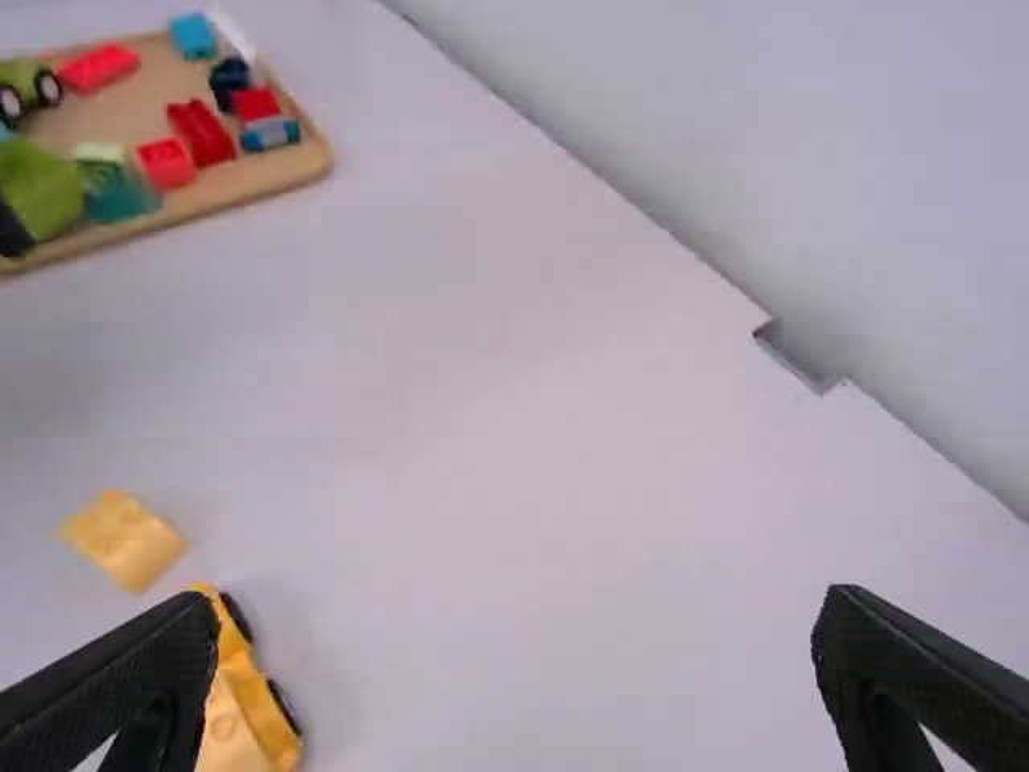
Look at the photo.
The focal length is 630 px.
1. Along its longest axis, how long is the yellow block @ (116, 531)? A rough figure will do.
2 inches
2. How far from the camera would you say the tan tray @ (122, 113) is? A rough figure will do.
21 inches
